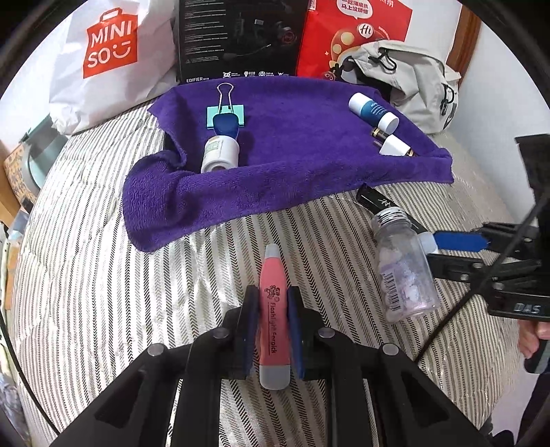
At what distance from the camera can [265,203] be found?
151 millimetres

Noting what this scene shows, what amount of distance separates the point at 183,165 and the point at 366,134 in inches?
9.11

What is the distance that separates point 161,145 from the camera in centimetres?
19.5

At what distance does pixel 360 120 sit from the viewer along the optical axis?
0.259 meters

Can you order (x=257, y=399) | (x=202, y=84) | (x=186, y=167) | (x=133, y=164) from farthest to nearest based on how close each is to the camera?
(x=202, y=84)
(x=133, y=164)
(x=186, y=167)
(x=257, y=399)

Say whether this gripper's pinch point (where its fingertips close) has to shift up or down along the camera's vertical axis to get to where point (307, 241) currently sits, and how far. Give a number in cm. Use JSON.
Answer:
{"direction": "up", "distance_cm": 3.2}

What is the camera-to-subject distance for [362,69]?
26.1cm

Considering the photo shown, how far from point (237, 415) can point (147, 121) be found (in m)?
0.335

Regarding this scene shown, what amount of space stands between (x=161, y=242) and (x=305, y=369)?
12.0cm

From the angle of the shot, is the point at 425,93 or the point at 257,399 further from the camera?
the point at 425,93

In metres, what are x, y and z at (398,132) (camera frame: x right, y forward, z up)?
(0.199, 0.257, 0.166)

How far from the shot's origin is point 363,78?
1.009 feet

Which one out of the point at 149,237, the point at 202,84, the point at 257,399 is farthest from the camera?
the point at 202,84

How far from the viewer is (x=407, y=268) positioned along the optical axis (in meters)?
0.118

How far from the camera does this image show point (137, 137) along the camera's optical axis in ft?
0.668

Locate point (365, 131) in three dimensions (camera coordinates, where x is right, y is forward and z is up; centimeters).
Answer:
(13.0, 24.3, 14.8)

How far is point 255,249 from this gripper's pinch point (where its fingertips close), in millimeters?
32

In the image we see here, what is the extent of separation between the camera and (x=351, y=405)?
0.138 ft

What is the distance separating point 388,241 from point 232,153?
5.22 inches

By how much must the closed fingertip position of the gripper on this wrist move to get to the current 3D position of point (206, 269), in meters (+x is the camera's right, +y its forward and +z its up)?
(-0.042, 0.002, 0.014)

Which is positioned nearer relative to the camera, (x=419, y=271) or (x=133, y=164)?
(x=419, y=271)

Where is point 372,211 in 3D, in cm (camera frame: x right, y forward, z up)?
(8.9, 17.0, 2.4)

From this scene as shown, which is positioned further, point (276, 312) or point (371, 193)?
point (371, 193)

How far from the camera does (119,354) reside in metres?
0.094

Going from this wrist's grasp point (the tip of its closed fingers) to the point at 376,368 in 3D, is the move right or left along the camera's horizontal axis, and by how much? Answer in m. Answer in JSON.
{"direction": "right", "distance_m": 0.039}

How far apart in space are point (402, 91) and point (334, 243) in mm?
340

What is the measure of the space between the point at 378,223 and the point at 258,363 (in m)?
0.124
